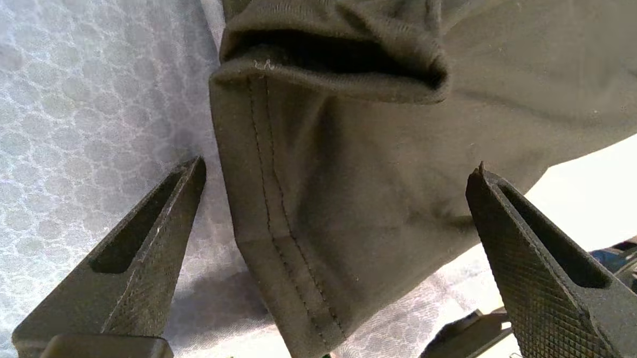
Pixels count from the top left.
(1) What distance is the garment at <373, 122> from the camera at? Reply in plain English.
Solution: In camera coordinates, the garment at <373, 122> has a depth of 13.3 cm.
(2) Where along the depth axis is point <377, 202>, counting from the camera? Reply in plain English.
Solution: Seen from the camera, point <377, 202> lies at a depth of 13.7 cm.
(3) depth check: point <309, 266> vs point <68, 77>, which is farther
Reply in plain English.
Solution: Measured from the camera, the farther of point <309, 266> and point <68, 77> is point <309, 266>.
